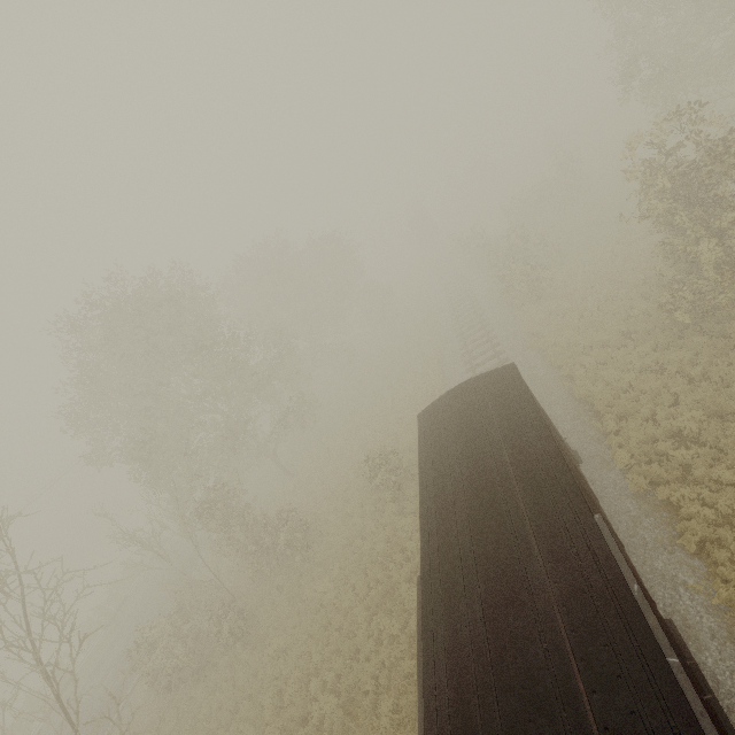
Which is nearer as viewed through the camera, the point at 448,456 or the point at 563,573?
the point at 563,573

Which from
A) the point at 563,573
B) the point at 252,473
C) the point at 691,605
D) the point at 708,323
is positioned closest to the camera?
the point at 563,573

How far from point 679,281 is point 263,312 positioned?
27.6 metres

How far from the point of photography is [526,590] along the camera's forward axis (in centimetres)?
575

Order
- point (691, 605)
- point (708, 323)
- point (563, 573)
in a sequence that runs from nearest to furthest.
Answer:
point (563, 573) < point (691, 605) < point (708, 323)

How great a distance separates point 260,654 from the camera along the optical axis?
52.7 feet

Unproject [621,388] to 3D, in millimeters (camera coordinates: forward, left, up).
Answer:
(14531, -10058, -840)

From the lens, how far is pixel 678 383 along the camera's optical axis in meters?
12.9

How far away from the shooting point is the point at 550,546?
611 cm

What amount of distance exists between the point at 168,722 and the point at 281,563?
25.5ft

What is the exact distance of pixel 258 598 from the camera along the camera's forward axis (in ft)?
63.0

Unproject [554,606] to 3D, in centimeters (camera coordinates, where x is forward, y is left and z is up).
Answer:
(536, -272, -349)

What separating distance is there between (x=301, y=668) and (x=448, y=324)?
23120 millimetres

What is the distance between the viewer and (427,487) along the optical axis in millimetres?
9219

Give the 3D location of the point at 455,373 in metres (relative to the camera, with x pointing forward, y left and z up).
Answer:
(22.92, -5.48, -0.39)

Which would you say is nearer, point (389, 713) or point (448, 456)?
point (448, 456)

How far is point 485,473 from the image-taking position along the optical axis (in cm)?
809

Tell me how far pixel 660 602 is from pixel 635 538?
1.65 m

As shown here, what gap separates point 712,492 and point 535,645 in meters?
8.79

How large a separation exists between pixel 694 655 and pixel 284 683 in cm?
1347

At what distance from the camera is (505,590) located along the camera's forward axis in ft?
19.5
